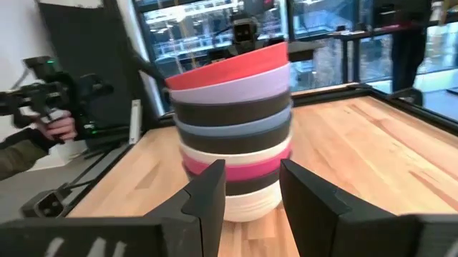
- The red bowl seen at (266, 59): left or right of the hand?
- right
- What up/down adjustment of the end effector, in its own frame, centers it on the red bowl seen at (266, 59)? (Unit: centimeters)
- up by 4.0 cm
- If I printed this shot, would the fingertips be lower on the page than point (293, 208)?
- no
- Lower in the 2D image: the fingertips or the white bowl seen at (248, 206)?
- the white bowl seen at (248, 206)
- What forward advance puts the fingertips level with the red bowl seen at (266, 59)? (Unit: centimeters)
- 13.2 cm
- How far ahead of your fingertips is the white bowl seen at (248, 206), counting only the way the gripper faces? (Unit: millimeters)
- 118 mm
